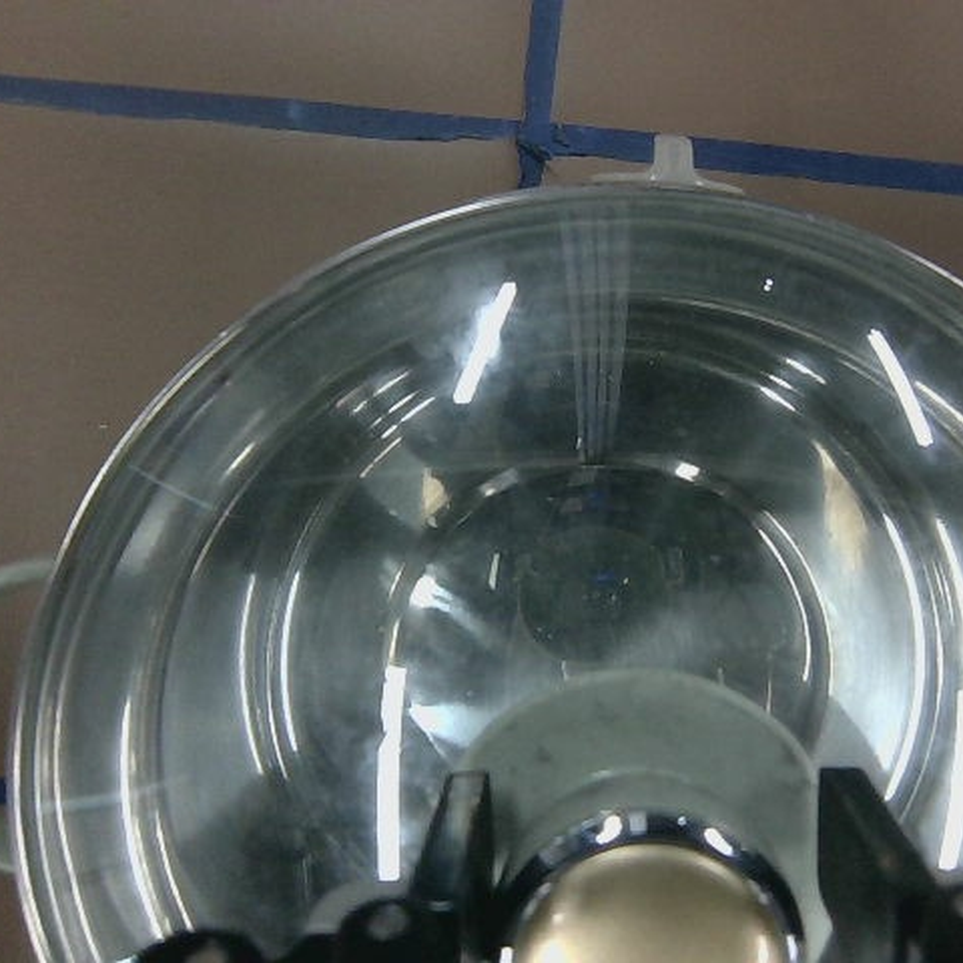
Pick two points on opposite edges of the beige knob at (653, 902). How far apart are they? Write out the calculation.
Actual size ≈ 3.1 cm
Endpoints: (538, 902), (765, 902)
Apparent size = 765 - 538 = 227 px
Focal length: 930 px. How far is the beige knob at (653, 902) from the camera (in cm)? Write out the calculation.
Distance = focal length × actual size / apparent size = 930 × 3.1 / 227 = 12.7 cm
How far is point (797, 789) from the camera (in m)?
0.15
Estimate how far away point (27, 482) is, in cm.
31.6
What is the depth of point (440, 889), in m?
0.12
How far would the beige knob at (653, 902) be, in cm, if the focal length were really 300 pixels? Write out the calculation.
Distance = focal length × actual size / apparent size = 300 × 3.1 / 227 = 4.1 cm
